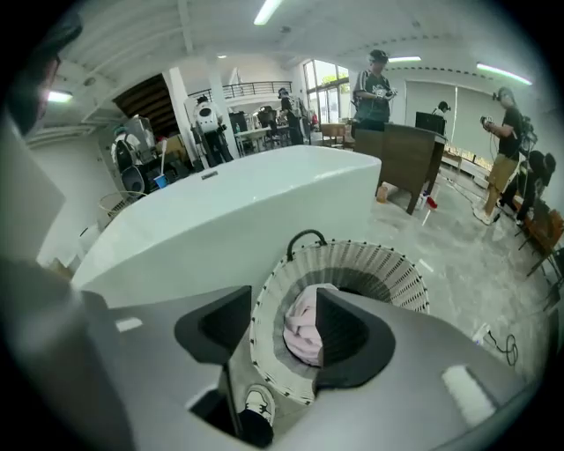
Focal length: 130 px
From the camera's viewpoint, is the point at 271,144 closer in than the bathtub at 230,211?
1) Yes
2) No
2
